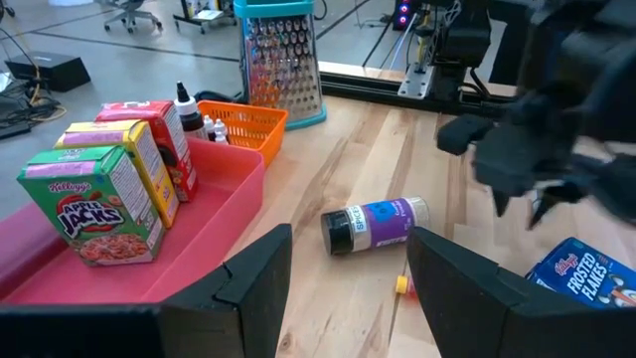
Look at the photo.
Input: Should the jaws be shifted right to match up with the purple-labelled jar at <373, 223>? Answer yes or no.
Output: yes
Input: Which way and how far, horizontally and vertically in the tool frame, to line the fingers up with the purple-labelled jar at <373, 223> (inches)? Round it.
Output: right by 2, down by 4
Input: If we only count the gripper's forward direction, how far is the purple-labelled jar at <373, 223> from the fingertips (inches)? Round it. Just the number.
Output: 8
